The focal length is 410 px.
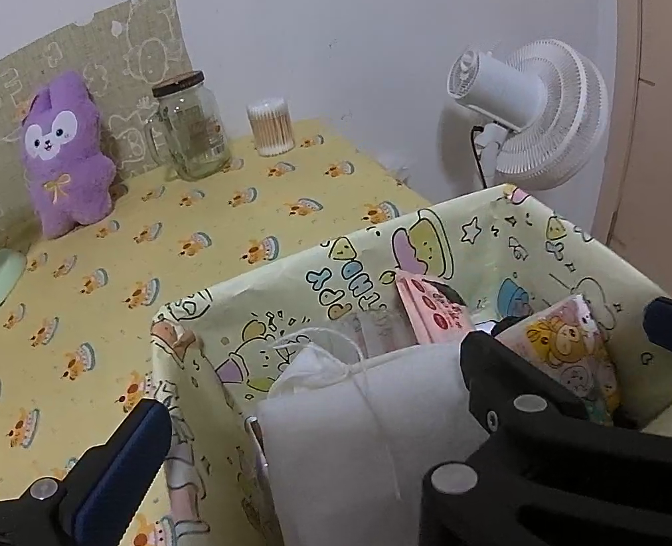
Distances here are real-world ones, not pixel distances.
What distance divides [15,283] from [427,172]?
2.532 ft

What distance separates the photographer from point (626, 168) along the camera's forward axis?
3.056 feet

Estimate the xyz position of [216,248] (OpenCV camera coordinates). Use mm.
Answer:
(-115, -24, 383)

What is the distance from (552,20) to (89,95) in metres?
0.957

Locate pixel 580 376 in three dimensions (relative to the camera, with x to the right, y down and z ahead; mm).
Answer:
(96, 40, 137)

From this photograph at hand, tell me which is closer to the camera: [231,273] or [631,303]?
[631,303]

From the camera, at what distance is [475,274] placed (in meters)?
0.223

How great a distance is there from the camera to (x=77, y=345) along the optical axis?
303 mm

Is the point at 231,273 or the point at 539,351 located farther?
the point at 231,273

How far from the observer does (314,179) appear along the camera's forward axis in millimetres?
464

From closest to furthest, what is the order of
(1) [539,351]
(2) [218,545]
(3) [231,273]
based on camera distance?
(2) [218,545] < (1) [539,351] < (3) [231,273]

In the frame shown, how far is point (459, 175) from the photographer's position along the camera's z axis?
869mm

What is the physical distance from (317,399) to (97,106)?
1.979 ft

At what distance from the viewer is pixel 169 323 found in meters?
0.162

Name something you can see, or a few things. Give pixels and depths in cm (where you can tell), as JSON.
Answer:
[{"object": "purple plush toy", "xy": [64, 154], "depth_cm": 44.0}, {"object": "cartoon-print fabric storage bin", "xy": [303, 281], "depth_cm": 18.0}, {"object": "cotton-swab tub", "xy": [271, 128], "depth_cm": 53.0}, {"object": "glass jar", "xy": [190, 128]}, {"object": "pink tissue pack", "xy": [430, 307], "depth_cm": 17.5}, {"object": "string", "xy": [389, 453]}]

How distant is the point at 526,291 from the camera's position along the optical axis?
0.680 ft

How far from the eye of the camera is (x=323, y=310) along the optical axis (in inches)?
7.53

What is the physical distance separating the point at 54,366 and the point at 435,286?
12.42 inches
